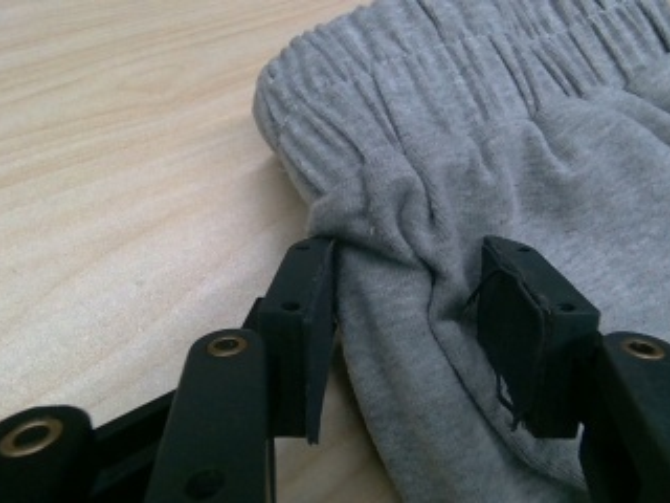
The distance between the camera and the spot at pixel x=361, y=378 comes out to 9.2 centimeters.
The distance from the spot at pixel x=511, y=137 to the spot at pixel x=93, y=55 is 13.6 centimeters.
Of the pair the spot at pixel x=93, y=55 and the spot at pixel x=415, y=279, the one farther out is the spot at pixel x=93, y=55.
